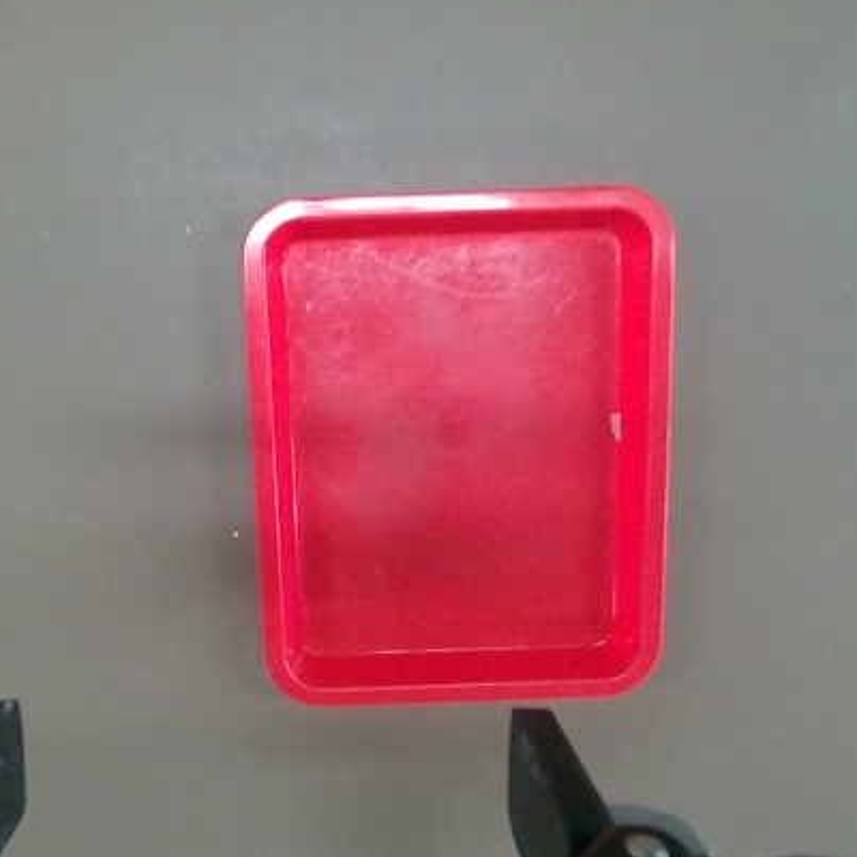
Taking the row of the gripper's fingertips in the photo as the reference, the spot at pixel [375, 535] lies above it.
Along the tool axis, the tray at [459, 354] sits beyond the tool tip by 39.0 cm.
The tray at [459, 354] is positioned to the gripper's right.
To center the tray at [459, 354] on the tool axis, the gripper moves 10.0 cm right and 6.0 cm up.
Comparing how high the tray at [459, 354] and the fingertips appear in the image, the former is higher.
